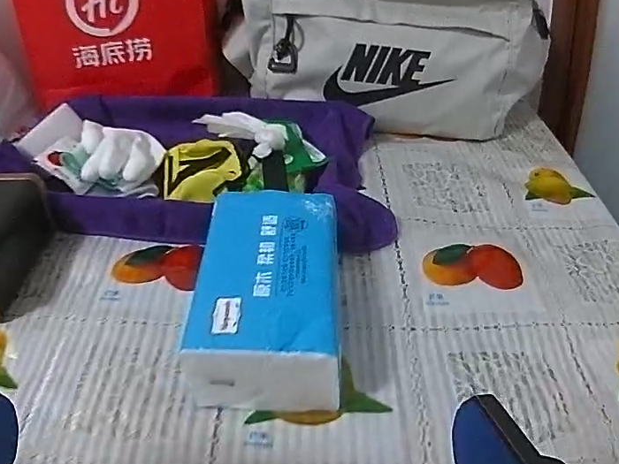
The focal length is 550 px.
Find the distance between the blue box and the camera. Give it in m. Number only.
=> 0.302
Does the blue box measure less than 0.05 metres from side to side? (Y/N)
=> N
